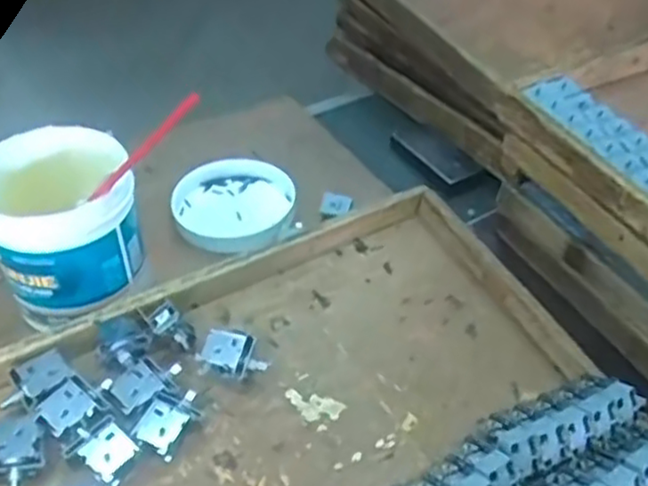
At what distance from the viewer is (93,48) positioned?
2.310 meters

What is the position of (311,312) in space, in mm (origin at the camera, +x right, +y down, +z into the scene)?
(-10, 60, 598)

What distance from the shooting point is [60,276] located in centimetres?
54.1

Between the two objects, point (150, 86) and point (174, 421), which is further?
point (150, 86)

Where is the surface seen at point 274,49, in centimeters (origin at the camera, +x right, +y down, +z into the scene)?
(-14.2, -56.2, 201.9)

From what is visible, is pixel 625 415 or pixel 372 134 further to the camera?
pixel 372 134

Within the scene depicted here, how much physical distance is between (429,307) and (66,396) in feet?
0.991

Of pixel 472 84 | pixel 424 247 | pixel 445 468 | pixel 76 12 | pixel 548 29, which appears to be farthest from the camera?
pixel 76 12

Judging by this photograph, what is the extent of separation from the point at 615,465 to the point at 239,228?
0.395 metres

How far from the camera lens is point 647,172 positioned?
55.1 cm

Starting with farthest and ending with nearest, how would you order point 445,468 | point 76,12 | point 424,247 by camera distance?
point 76,12 > point 424,247 > point 445,468

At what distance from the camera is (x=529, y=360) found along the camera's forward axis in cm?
58.1

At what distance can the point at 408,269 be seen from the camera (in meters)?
0.637

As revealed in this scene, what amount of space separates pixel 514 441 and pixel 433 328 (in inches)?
5.59

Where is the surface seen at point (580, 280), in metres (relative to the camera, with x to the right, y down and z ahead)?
(0.242, 0.036, 0.640)

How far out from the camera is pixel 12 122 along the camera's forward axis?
253.3 centimetres

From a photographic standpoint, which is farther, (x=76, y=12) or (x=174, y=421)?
(x=76, y=12)

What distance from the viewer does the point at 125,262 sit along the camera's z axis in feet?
1.884

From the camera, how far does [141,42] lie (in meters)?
2.253

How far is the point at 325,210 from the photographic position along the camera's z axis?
0.703m

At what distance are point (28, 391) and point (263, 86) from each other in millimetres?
1756

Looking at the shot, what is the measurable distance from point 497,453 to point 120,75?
217.3cm

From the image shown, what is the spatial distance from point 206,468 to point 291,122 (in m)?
0.433
